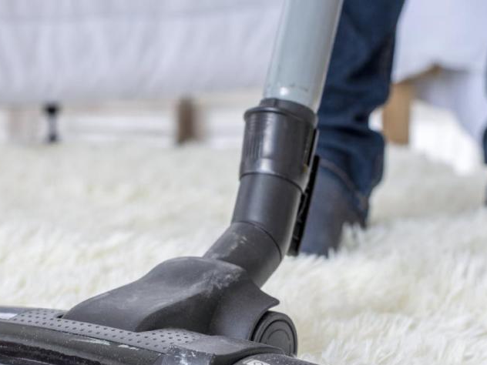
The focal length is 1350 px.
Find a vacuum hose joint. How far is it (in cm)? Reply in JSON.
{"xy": [270, 187], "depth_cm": 90.2}
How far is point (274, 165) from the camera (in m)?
0.904
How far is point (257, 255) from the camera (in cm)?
87.3
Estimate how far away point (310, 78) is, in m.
0.928
